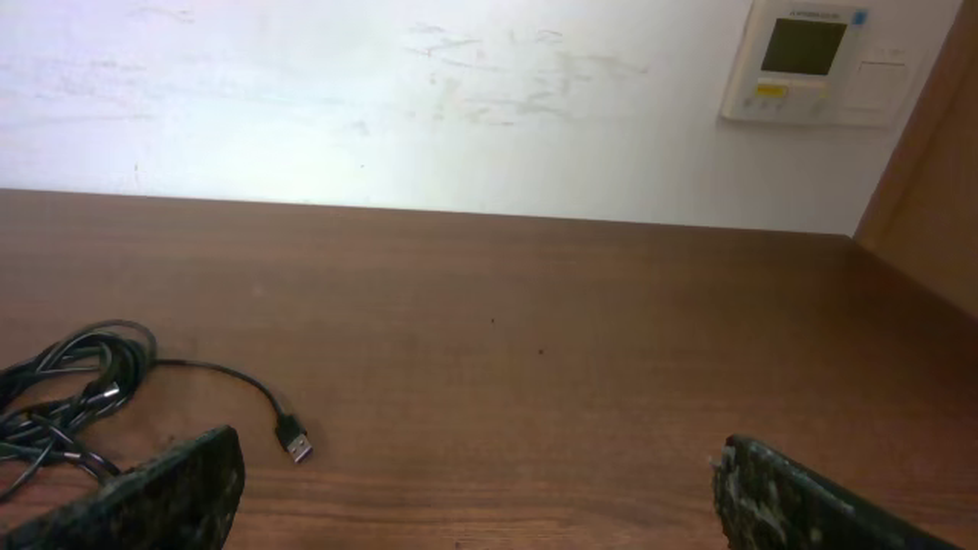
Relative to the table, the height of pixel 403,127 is 100 millimeters.
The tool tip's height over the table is 168 millimeters.
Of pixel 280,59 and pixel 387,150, pixel 280,59 is higher.
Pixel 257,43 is 178 millimeters above the table.
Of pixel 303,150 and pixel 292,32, pixel 303,150 is lower.
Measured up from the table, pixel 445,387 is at 0 millimeters.
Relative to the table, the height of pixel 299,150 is 66 millimeters.
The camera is 245 millimeters above the table.
